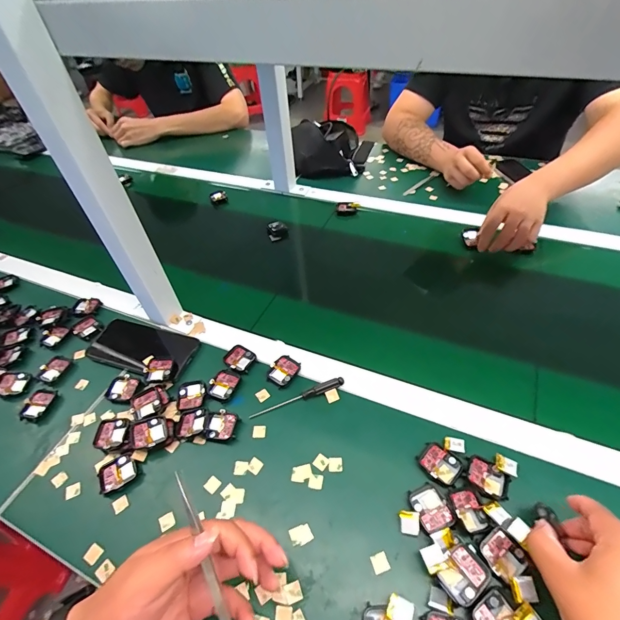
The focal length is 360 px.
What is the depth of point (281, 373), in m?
0.50
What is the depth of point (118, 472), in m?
0.42
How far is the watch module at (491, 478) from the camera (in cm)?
39.6
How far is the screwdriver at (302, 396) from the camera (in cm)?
47.9
